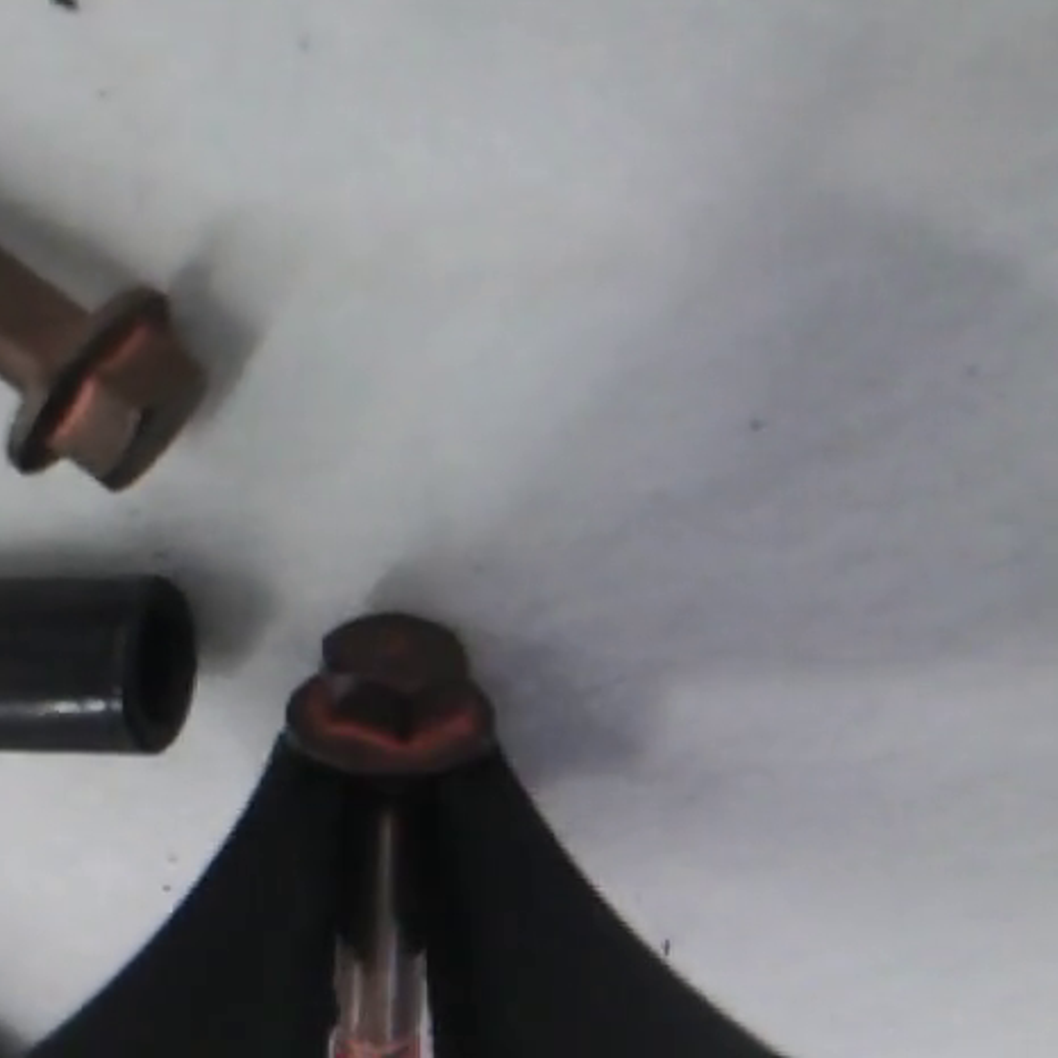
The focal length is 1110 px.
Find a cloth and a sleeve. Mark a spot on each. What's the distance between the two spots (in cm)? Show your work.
Cloth: pixel (782, 309), depth: about 9.7 cm
Sleeve: pixel (12, 666), depth: about 11.0 cm
Offset in the image plane: about 7.9 cm
Depth offset = 11.0 - 9.7 = 1.3 cm
Total distance = sqrt(offset in the image plane^2 + depth offset^2) = sqrt(7.9^2 + 1.3^2) = 8.0 cm
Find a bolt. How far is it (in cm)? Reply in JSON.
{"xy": [389, 695], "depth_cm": 10.4}
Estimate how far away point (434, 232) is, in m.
0.101
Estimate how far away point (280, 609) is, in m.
0.119
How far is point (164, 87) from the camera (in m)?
0.102
